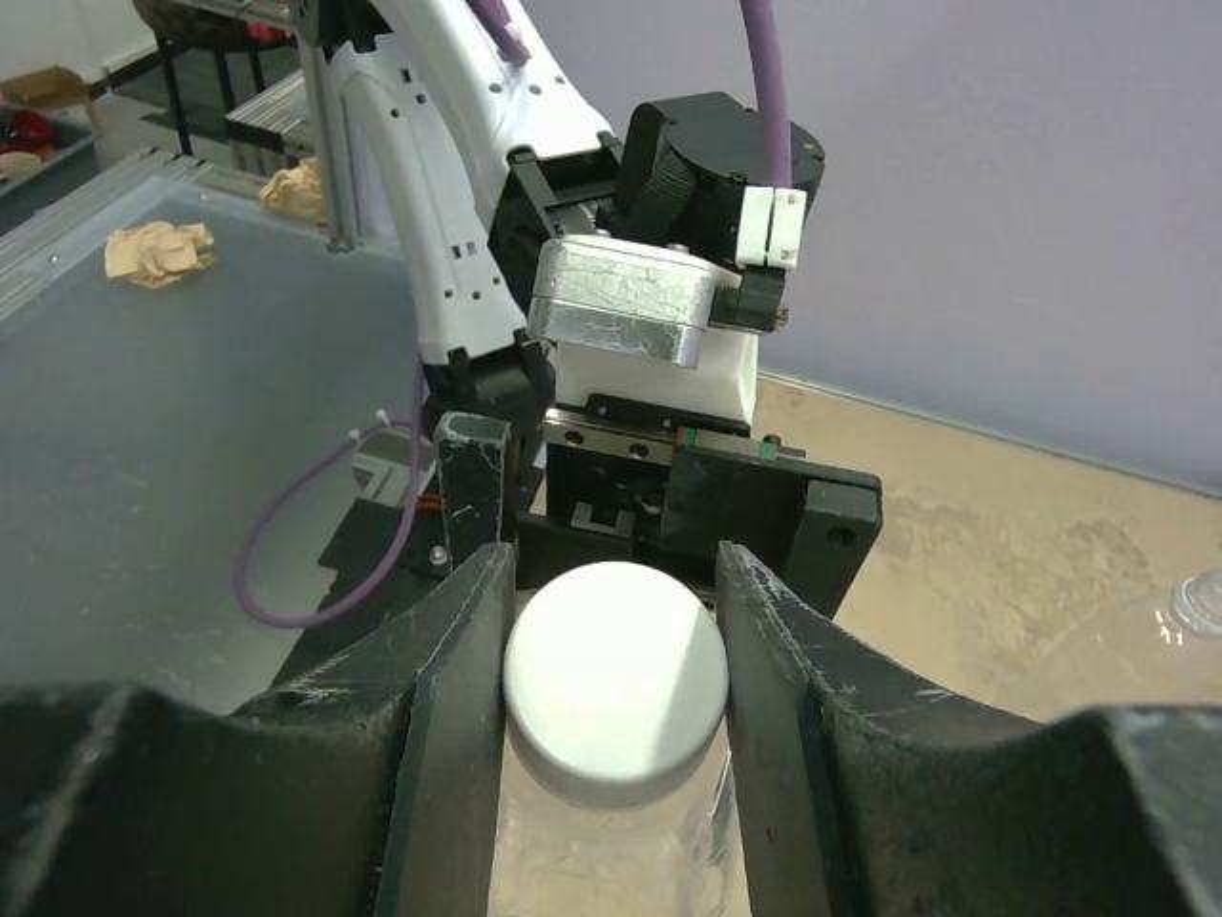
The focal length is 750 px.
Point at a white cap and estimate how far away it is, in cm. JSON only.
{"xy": [617, 673], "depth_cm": 12.0}
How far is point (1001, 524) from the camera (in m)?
0.673
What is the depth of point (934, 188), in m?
0.648
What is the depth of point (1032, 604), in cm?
61.9
